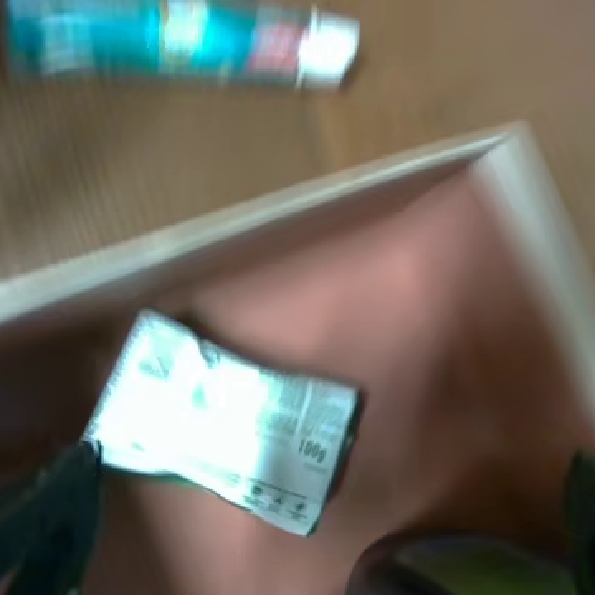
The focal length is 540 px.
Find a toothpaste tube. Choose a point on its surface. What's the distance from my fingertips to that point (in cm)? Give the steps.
Where the fingertips would meet: at (327, 492), depth: about 9.5 cm
Toothpaste tube: at (152, 38), depth: about 22.1 cm
Ahead = object depth - fingertip depth = 22.1 - 9.5 = 12.6 cm
Right of the fingertips: about -7.3 cm
Down from the fingertips: about -14.1 cm
Total distance = sqrt(ahead^2 + right^2 + down^2) = sqrt(12.6^2 + (-7.3)^2 + (-14.1)^2) = 20.3 cm
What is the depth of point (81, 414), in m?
0.203
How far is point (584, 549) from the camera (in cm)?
8.8
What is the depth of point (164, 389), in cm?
19.3
